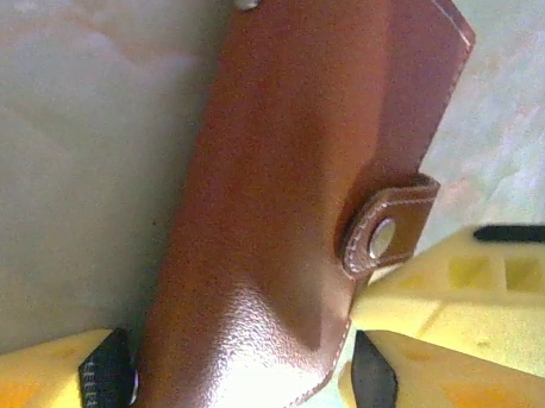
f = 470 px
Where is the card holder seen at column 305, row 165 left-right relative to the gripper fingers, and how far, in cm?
About 1.1 cm to the right.
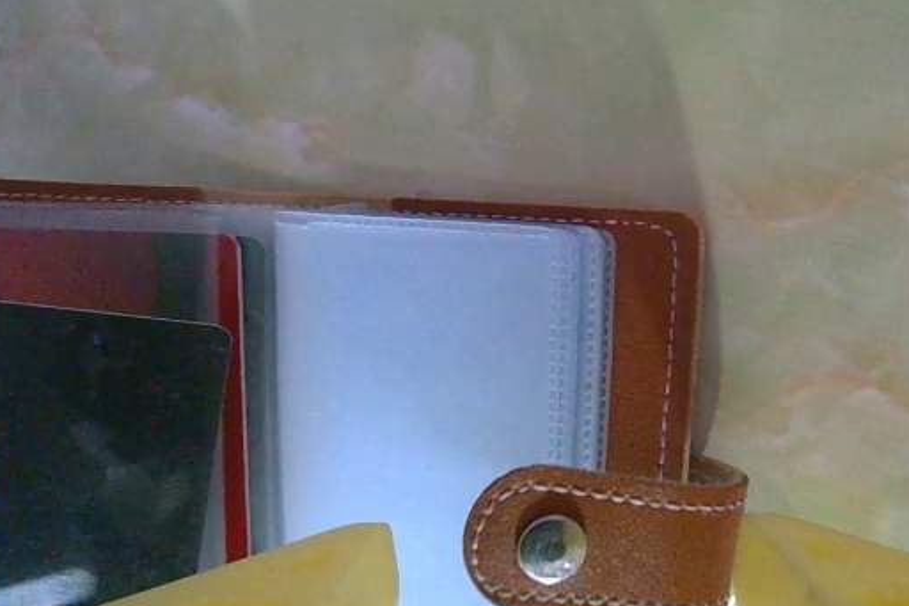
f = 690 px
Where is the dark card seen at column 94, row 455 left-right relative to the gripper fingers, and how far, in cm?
About 8.4 cm to the left.
